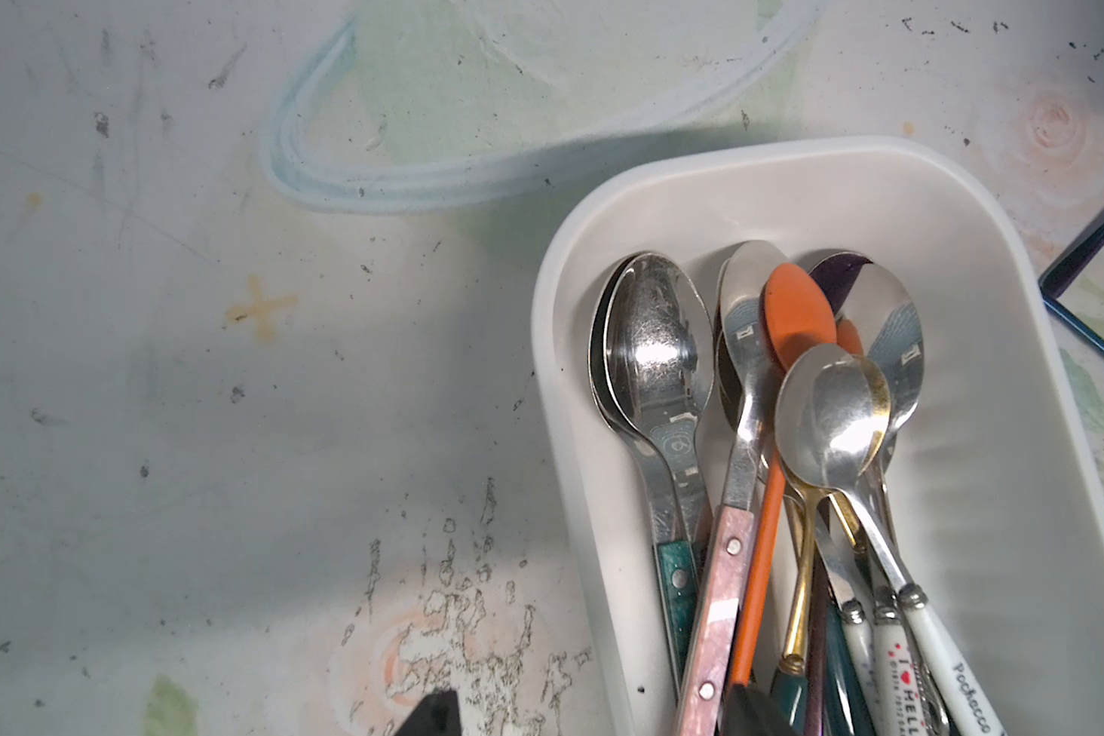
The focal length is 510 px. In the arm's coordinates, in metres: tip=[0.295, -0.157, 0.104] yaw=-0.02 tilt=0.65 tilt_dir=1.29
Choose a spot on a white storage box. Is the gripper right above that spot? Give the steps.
White storage box: pixel (1020, 524)
Spot straight below the gripper: (544, 598)
Error right in the image ≈ 0.169 m
Error up in the image ≈ 0.023 m
Image right, in the arm's axes = (cos(yaw), sin(yaw)) = (cos(-0.02), sin(-0.02)) = (1.000, -0.020)
Image up, in the arm's axes = (-sin(yaw), cos(yaw)) = (0.020, 1.000)
Move = error right × image right + error up × image up = 0.169 × (1.000, -0.020) + 0.023 × (0.020, 1.000) = (0.169, 0.020) m
Goal = tip + move = (0.295, -0.157) + (0.169, 0.020) = (0.464, -0.137) m
Distance to move = √(0.169² + 0.020²) = 0.170 m
Lined up (within 0.02 m)? 0.170 ≥ 0.02, so no
